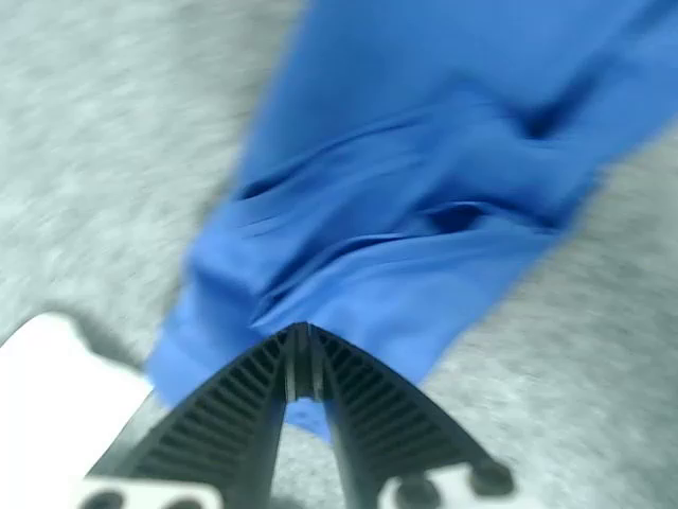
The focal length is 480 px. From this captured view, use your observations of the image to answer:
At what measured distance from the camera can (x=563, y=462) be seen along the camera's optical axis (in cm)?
21.2

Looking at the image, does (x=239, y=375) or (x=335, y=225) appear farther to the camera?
(x=335, y=225)

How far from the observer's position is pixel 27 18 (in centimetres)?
19.7

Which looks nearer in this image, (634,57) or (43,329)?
(634,57)

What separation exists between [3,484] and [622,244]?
0.295 metres

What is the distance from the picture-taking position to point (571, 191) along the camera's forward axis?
0.181m

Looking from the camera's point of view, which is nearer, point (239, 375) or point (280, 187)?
point (239, 375)

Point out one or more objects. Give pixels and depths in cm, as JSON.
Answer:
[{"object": "blue shirt", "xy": [424, 211], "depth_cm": 18.9}]

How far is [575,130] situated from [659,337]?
0.090 meters

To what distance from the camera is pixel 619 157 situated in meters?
0.176

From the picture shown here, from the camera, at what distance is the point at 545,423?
208 millimetres

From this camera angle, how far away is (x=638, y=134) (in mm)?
173

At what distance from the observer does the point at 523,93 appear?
17.5 cm

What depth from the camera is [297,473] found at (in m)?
0.234

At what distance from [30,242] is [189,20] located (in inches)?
4.95

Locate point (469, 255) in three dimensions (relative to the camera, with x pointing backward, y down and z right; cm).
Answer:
(-18.8, 0.0, 5.2)

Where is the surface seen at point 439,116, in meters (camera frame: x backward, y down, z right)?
(-0.180, -0.053, 0.038)

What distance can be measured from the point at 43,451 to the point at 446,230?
0.695ft
